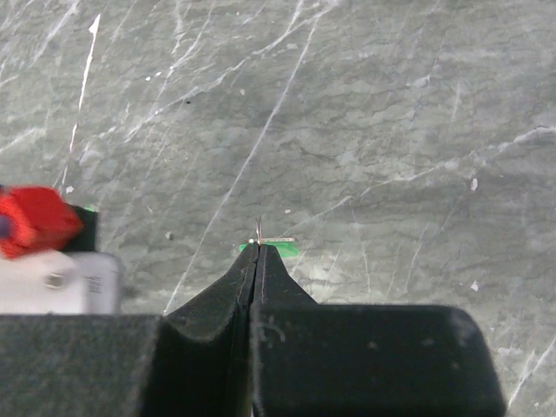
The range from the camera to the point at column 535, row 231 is 23.9 centimeters.
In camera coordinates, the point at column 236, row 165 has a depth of 29.9 centimeters.
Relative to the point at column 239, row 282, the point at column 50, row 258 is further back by 2.3 centimeters.
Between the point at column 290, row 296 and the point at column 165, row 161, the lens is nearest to the point at column 290, row 296.
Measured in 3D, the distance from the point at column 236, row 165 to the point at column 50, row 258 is 18.7 centimeters.
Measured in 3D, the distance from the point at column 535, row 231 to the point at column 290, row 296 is 22.0 centimeters.
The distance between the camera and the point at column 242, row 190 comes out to 29.3 centimeters.
